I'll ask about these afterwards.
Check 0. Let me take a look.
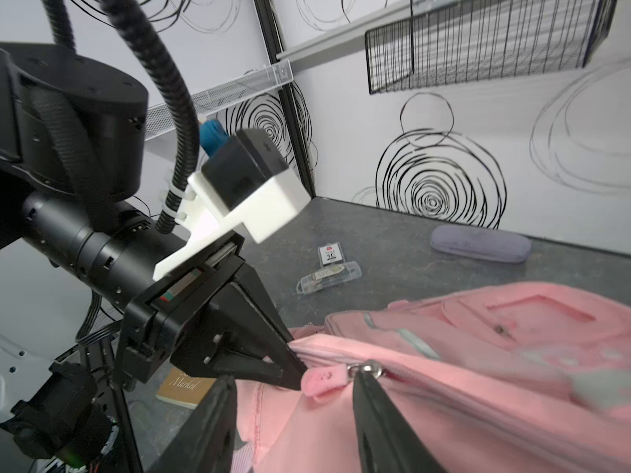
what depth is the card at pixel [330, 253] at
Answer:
Approx. 64.1 centimetres
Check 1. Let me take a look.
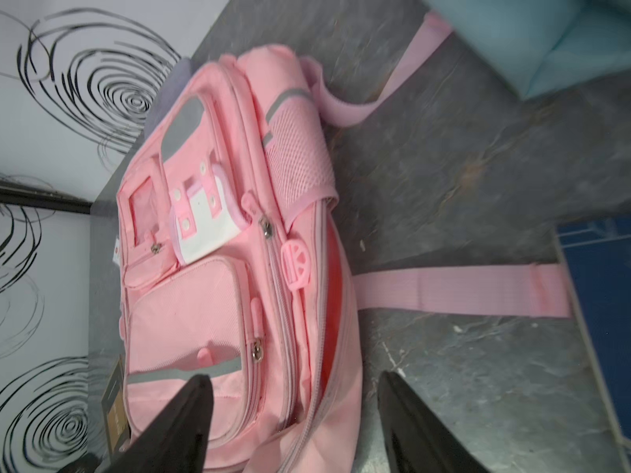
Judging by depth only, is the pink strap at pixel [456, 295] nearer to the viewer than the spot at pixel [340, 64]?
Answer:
Yes
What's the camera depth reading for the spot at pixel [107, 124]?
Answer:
Approx. 55.0 centimetres
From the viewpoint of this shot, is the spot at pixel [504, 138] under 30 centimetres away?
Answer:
Yes
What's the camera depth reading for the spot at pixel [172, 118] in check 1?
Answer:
Approx. 30.2 centimetres
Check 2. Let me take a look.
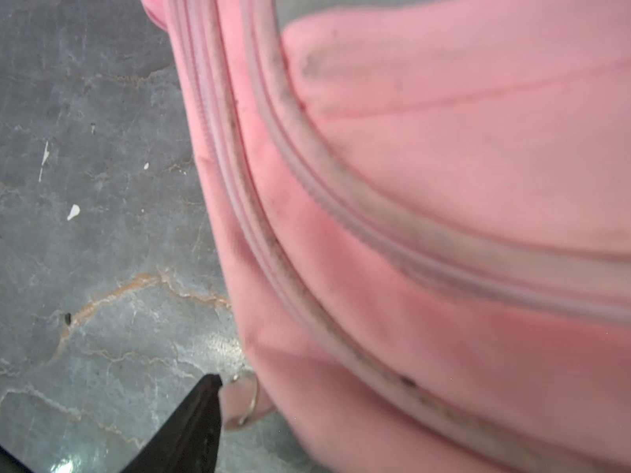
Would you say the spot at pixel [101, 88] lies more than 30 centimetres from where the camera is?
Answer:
No
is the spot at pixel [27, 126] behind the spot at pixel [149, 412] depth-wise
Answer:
Yes
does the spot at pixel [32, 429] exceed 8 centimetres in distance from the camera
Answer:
Yes
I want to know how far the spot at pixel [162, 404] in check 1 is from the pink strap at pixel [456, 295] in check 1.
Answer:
Approx. 28.2 centimetres
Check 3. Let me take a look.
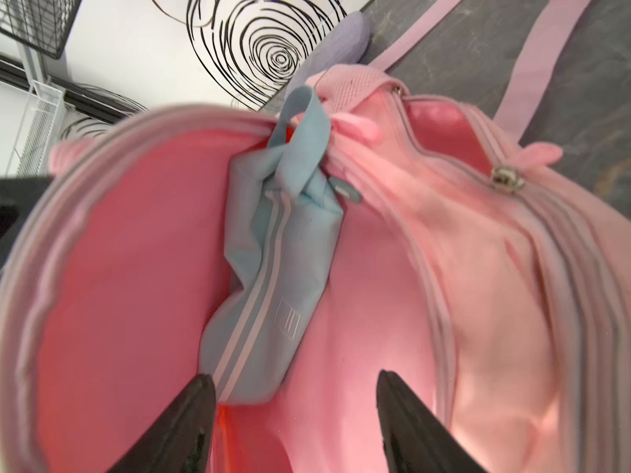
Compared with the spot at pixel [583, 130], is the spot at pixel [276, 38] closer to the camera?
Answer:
No
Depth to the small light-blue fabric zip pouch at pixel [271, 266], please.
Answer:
Approx. 17.4 centimetres
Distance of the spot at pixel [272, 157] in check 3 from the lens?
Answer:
Approx. 15.1 centimetres
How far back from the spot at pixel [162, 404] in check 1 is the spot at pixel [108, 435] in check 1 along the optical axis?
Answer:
Approx. 22.9 centimetres
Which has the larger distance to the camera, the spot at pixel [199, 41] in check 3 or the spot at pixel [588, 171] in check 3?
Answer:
The spot at pixel [199, 41] in check 3
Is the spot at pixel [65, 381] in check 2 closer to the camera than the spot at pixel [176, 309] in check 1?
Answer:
Yes
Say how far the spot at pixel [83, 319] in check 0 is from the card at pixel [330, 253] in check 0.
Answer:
Approx. 60.6 centimetres
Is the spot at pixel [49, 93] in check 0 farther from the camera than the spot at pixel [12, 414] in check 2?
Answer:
No
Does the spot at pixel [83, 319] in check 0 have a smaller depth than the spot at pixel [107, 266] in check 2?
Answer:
No
